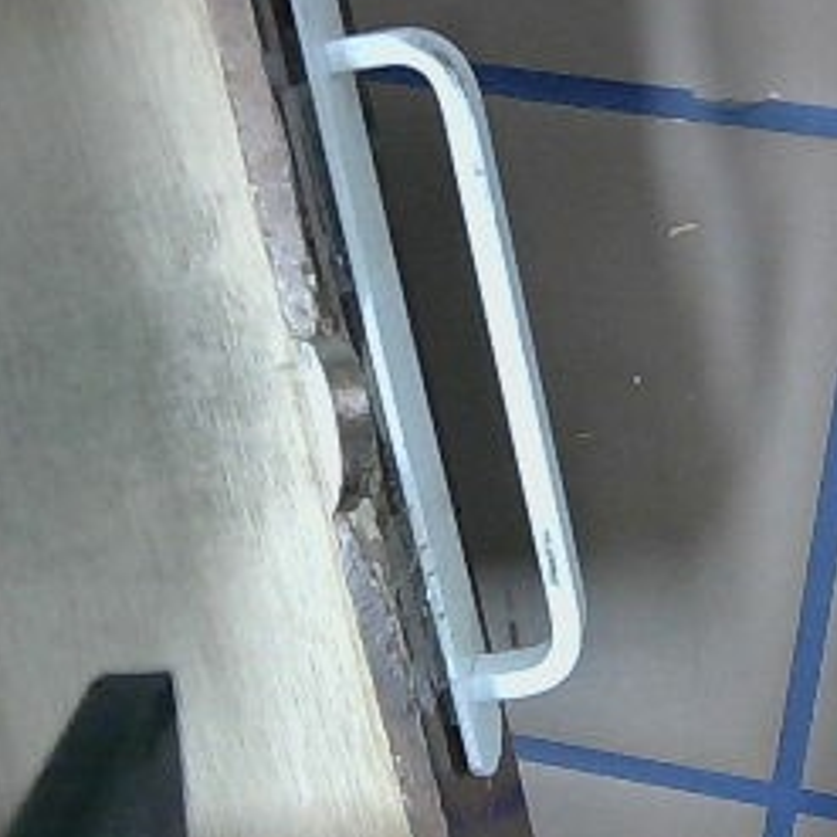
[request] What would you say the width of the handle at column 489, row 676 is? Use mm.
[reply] Somewhere near 36 millimeters.
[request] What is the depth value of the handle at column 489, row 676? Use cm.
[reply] It's 37.3 centimeters away.
